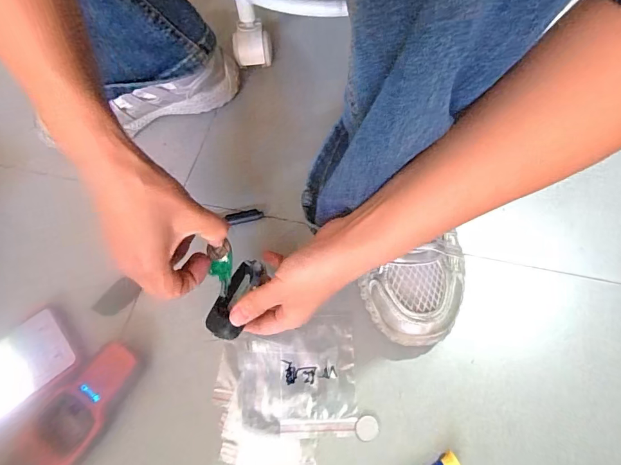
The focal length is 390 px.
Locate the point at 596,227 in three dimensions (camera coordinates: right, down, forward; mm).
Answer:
(298, -6, 403)

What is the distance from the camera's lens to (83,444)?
1.082 ft

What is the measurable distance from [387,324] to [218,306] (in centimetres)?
14.9

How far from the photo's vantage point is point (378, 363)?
14.22 inches

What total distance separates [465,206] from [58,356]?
0.39 metres

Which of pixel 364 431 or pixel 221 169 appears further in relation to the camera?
pixel 221 169

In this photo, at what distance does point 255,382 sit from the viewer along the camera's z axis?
35.5 centimetres

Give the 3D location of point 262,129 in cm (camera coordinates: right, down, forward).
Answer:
(-6.0, -13.0, 48.7)

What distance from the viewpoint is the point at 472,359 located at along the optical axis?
0.36 metres

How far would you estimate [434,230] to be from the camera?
9.51 inches

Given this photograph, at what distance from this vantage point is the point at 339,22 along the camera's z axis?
55.6 centimetres

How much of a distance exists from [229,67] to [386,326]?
0.36 m

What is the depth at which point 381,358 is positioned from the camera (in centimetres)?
36.3

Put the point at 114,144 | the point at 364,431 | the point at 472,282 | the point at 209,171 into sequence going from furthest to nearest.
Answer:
the point at 209,171, the point at 472,282, the point at 364,431, the point at 114,144

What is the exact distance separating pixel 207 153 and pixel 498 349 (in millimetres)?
381

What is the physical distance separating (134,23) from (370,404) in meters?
0.43

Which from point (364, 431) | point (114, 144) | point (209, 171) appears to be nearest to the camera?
point (114, 144)

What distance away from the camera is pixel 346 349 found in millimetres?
365

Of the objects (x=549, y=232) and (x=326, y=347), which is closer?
(x=326, y=347)

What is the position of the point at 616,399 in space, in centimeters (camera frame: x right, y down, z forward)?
(26.8, 14.6, 33.9)

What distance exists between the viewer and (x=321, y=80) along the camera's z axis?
511 millimetres

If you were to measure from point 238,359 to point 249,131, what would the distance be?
10.81 inches
